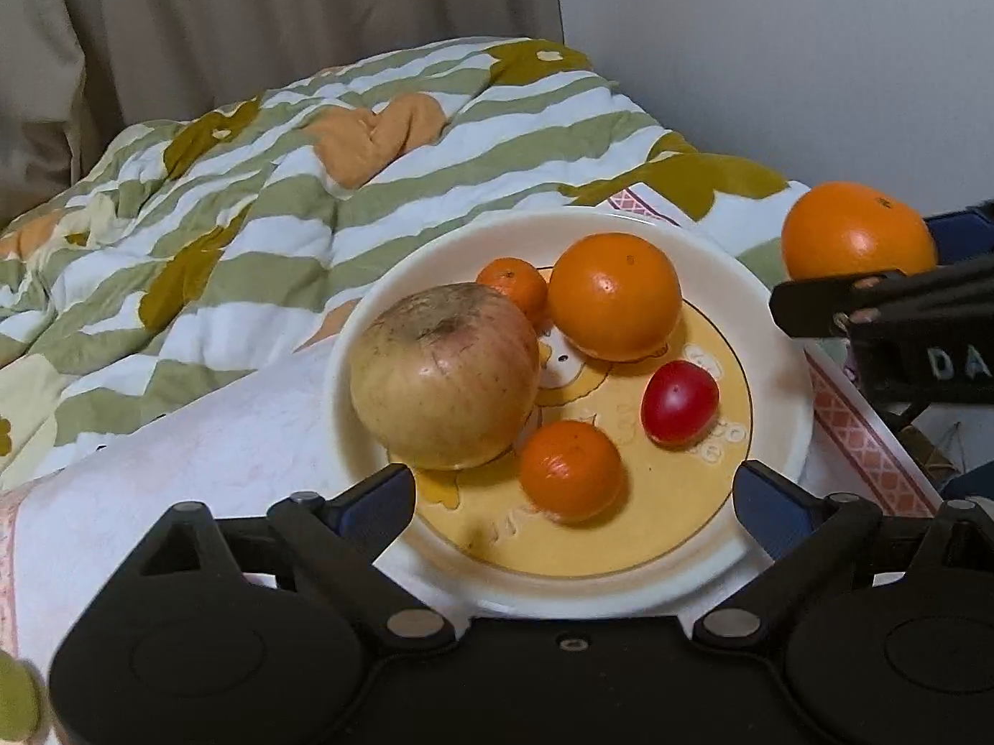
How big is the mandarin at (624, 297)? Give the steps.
True size ~ 5.6 cm
Opposite edges: (549, 297), (681, 297)
Size in the image = 681 - 549 = 132 px
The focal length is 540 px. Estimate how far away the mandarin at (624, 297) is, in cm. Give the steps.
Depth = focal length * true size / size in the image = 540 * 5.6 / 132 = 22.9 cm
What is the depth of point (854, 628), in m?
0.056
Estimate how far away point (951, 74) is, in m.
0.435
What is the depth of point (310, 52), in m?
1.003
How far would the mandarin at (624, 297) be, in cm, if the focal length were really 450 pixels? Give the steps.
Depth = focal length * true size / size in the image = 450 * 5.6 / 132 = 19.1 cm
